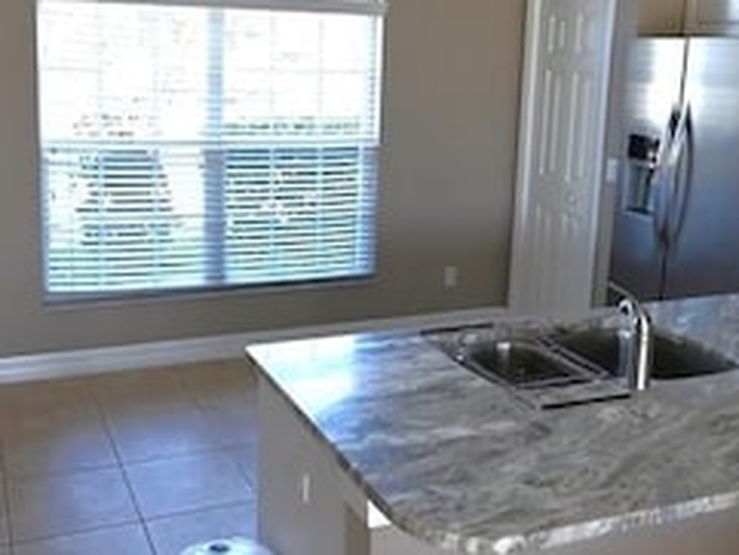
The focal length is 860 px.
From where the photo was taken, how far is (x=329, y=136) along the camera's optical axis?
15.6ft

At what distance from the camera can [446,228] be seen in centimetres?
521

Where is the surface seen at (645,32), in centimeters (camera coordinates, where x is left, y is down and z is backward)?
(-134, -122, -425)

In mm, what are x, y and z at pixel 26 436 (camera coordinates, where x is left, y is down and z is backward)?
(1526, 690, -3775)

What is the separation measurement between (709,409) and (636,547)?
1.15ft

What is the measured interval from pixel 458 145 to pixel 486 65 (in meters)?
0.49

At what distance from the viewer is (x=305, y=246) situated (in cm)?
489

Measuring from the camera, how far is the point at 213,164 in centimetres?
448

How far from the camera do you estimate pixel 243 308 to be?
4.79m

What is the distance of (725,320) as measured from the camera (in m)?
2.70

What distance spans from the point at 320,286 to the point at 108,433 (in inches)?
62.0

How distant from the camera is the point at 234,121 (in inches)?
176

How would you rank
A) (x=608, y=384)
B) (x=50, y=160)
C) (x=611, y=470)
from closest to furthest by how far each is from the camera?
(x=611, y=470)
(x=608, y=384)
(x=50, y=160)

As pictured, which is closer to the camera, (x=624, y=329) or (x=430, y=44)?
(x=624, y=329)

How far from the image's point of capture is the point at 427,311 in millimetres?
5346

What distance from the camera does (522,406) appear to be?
1994 millimetres

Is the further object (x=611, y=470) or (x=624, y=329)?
(x=624, y=329)

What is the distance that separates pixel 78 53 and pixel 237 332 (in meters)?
1.74

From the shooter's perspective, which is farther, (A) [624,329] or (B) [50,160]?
(B) [50,160]

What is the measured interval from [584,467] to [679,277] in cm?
249

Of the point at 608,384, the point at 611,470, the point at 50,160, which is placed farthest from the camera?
the point at 50,160

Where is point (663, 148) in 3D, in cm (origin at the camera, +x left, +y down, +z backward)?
(-131, -60, -398)

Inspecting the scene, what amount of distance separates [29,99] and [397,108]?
2.01 m
